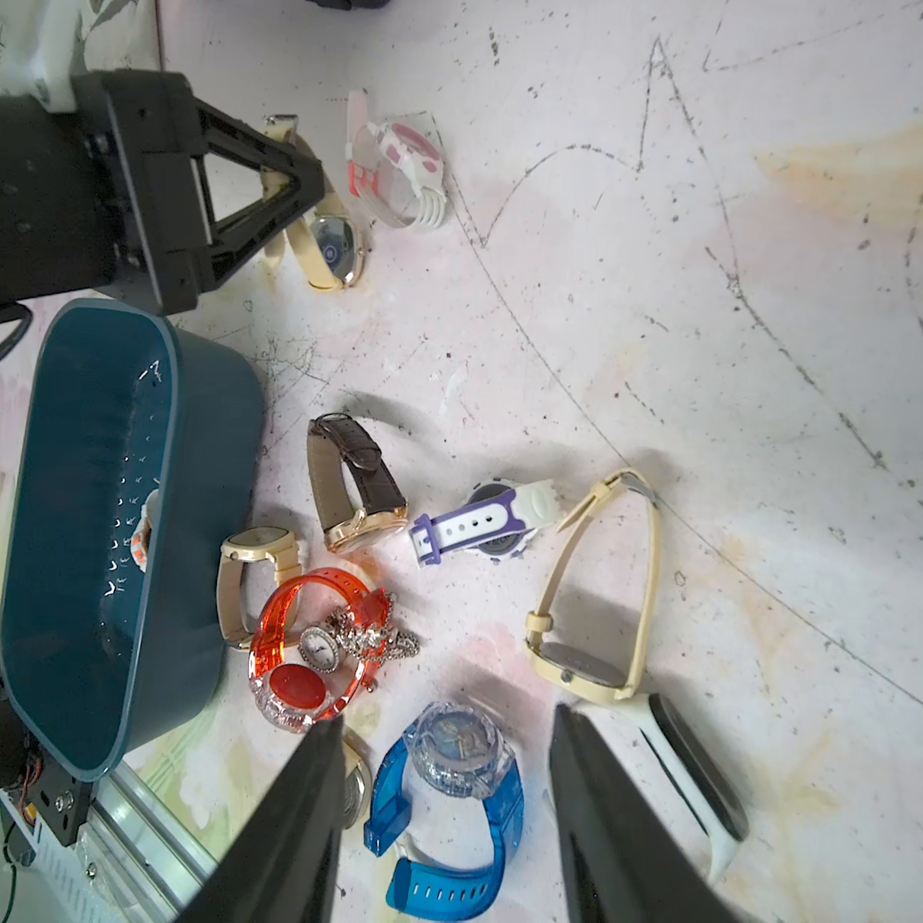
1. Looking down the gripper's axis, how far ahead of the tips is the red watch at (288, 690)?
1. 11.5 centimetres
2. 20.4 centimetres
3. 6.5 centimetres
1
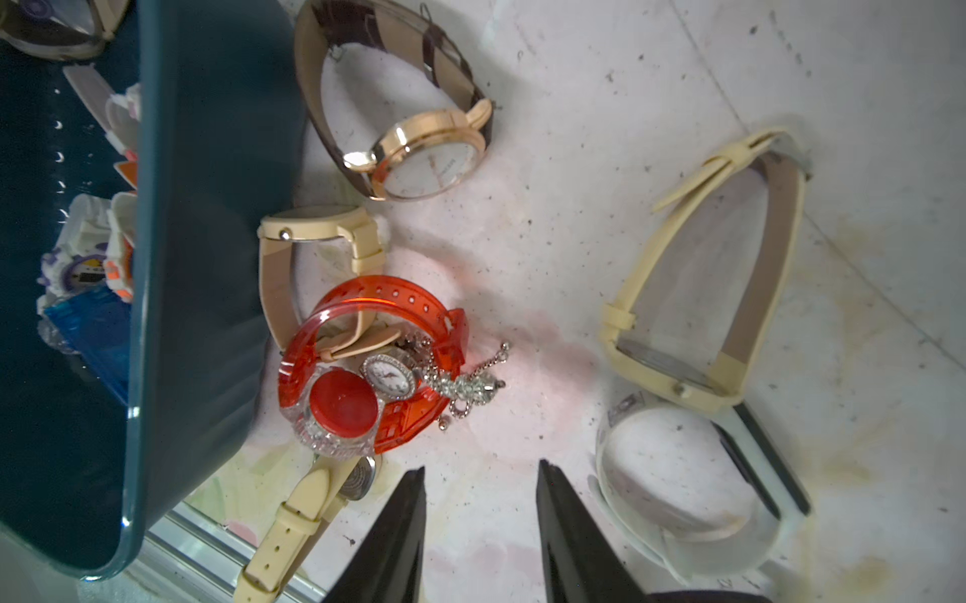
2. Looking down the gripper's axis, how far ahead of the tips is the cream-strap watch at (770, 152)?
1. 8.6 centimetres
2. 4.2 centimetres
2
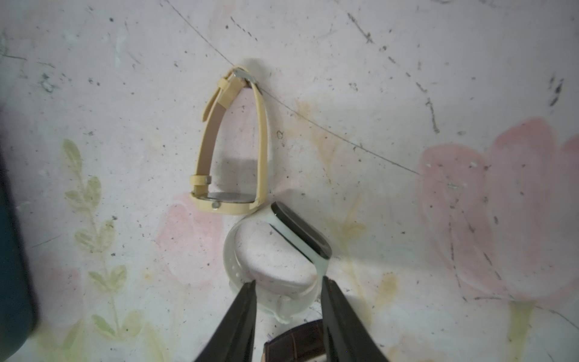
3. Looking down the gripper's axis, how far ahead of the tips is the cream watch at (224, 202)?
2.5 centimetres.
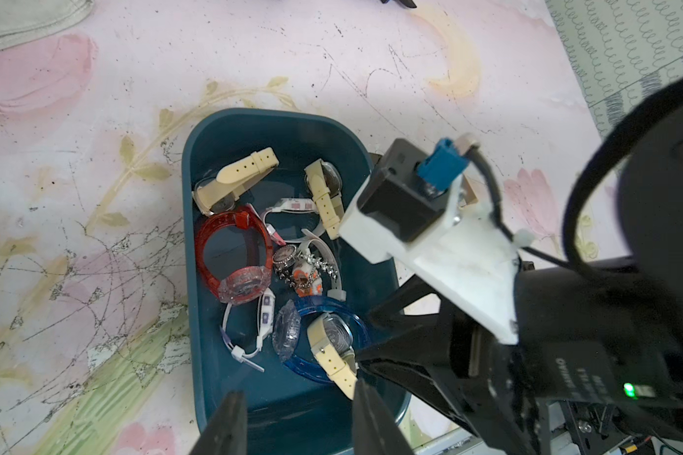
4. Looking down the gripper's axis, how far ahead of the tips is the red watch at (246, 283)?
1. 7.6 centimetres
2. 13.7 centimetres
2
